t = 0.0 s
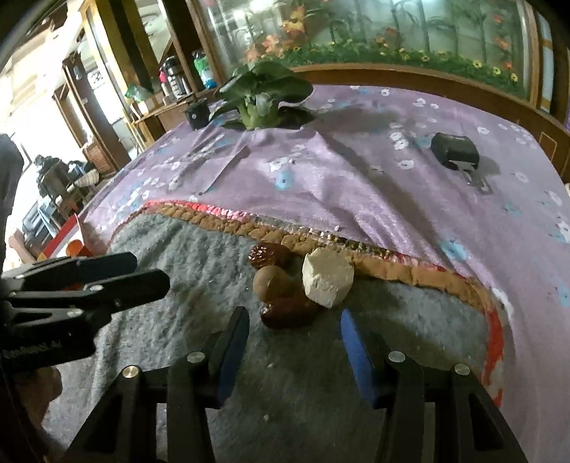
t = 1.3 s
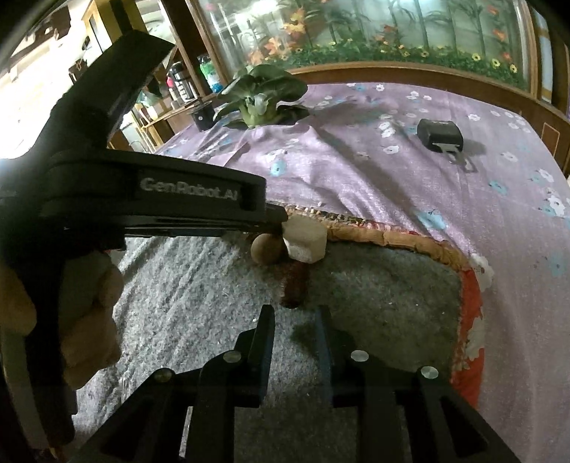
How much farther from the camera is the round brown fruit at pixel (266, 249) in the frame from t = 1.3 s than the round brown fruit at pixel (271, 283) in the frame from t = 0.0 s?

2.5 cm

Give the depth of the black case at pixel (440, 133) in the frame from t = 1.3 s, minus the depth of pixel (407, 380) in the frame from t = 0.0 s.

14.0 cm

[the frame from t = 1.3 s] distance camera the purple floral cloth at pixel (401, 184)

approx. 18.7 cm

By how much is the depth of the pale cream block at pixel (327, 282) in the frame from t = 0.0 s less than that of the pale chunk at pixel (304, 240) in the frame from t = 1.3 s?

2.1 cm

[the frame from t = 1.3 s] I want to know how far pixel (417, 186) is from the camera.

approx. 17.9 cm

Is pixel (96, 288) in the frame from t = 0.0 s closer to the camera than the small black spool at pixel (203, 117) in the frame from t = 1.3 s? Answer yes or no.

yes

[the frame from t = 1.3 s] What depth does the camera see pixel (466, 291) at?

approx. 9.4 cm

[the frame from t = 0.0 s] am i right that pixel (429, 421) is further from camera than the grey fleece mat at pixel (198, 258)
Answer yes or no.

no

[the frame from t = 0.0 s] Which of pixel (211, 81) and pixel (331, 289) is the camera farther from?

pixel (211, 81)

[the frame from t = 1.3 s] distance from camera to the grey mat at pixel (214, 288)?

approx. 16.1 cm

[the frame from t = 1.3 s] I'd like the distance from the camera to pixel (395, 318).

approx. 10.7 cm

